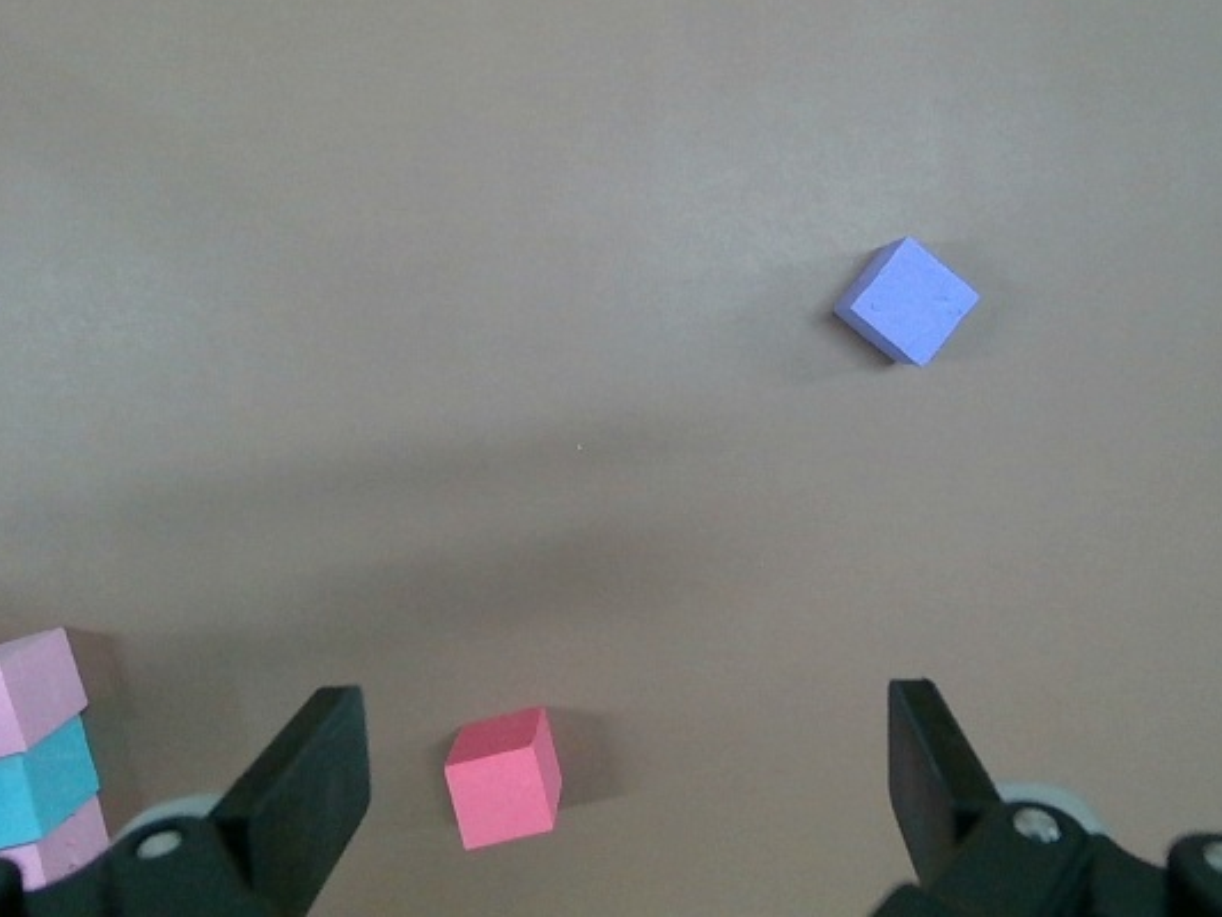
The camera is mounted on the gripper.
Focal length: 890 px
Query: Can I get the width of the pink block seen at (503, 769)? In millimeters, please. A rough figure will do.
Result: 73 mm
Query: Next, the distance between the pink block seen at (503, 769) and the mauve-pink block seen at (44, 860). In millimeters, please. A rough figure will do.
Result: 298 mm
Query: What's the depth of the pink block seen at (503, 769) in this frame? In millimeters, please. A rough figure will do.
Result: 573 mm
